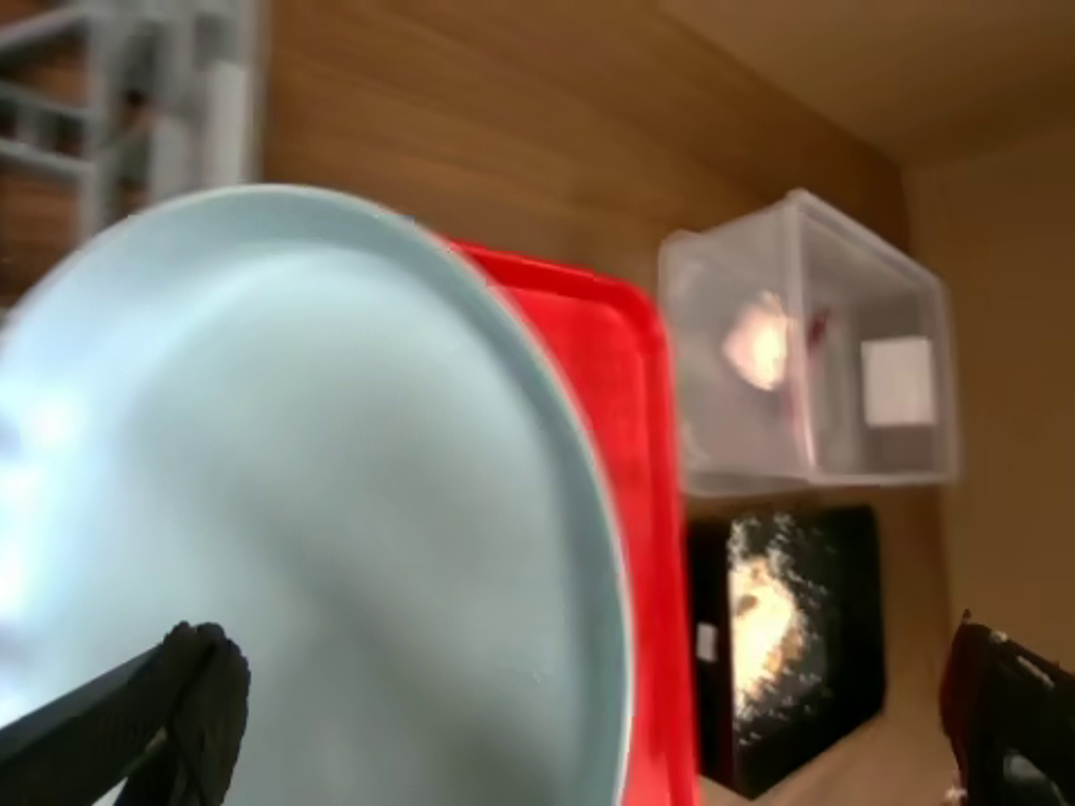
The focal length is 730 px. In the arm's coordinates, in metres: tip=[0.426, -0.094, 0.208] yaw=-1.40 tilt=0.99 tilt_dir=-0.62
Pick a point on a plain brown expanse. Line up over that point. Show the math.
Plain brown expanse: pixel (545, 124)
Going straight down, the gripper lands at: (196, 591)
Offset right in the picture ≈ 0.192 m
Offset up in the picture ≈ 0.250 m
Picture right, in the arm's axes = (cos(yaw), sin(yaw)) = (cos(-1.40), sin(-1.40)) = (0.170, -0.985)
Picture up, in the arm's axes = (-sin(yaw), cos(yaw)) = (0.985, 0.170)
Move = offset right · picture right + offset up · picture up = 0.192 · (0.170, -0.985) + 0.250 · (0.985, 0.170) = (0.279, -0.147) m
Target = tip + move = (0.426, -0.094) + (0.279, -0.147) = (0.705, -0.241) m
Distance to move = √(0.279² + (-0.147)²) = 0.315 m
Already lined up (within 0.02 m)? 0.315 ≥ 0.02, so no
